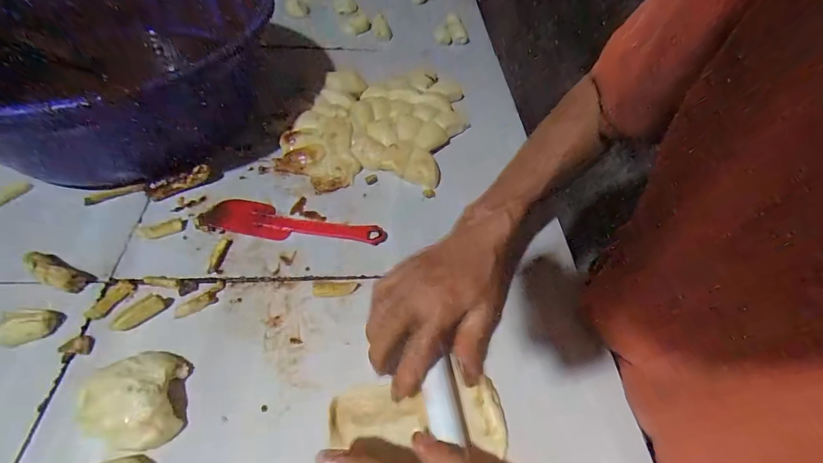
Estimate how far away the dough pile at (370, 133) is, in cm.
54.4
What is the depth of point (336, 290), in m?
0.389
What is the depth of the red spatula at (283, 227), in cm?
43.7
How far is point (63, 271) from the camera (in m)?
0.367
